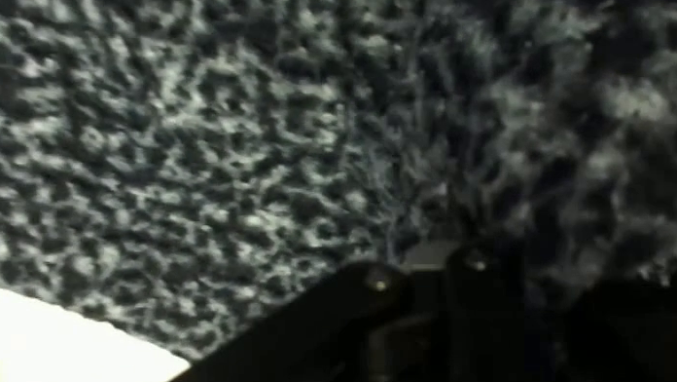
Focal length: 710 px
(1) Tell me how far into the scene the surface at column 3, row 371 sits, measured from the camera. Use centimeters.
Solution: The surface at column 3, row 371 sits about 34 centimeters away.
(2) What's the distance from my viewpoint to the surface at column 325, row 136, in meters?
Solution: 0.23 meters or so.
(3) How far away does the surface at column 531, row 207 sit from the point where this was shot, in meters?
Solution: Its depth is about 0.12 meters.
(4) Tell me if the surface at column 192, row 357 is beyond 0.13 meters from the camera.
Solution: Yep
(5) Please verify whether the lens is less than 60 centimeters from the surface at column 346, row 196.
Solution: Yep
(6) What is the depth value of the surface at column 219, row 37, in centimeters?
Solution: Depth: 22 centimeters.
